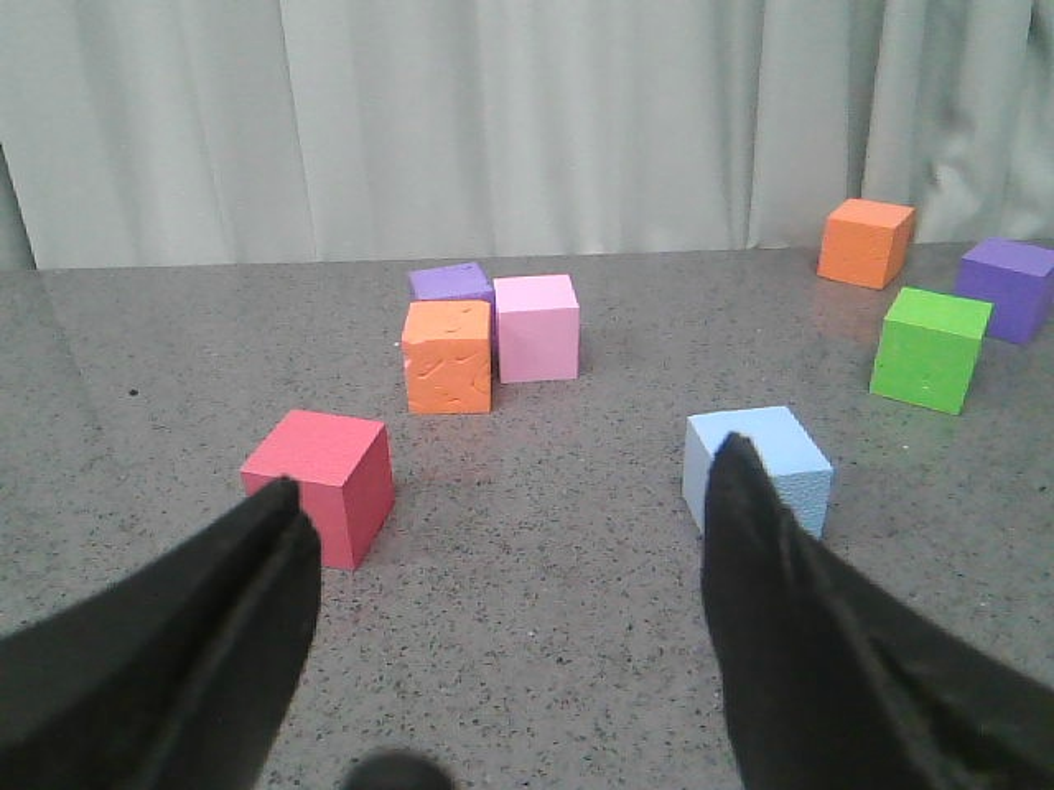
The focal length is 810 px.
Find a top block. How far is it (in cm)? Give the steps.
Pixel: (868, 231)
Edges: (858, 283), (874, 201)
Span in the image = √((874 - 858)² + (283 - 201)²) = 84 px
Real span ≈ 7.9 cm
Depth = focal length · real span / span in the image = 810 · 7.9 / 84 = 76.2 cm
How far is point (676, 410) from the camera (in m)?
0.58
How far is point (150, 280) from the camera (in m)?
0.81
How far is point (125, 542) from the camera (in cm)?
47.8
